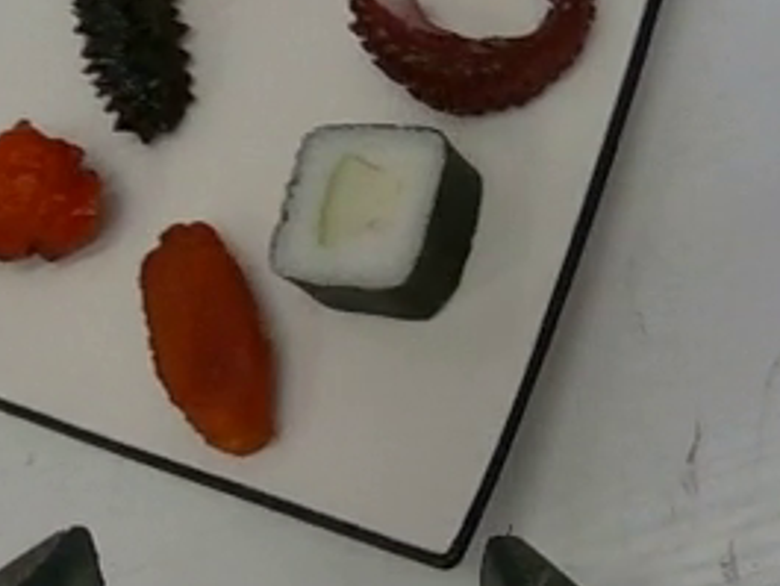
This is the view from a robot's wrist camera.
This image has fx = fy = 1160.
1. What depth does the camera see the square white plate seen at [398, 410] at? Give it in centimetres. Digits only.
27.8
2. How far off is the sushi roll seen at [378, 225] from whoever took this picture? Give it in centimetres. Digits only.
26.6
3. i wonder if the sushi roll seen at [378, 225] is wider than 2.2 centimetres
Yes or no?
Yes.
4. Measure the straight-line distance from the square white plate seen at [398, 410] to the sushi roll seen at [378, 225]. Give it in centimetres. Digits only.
4.4
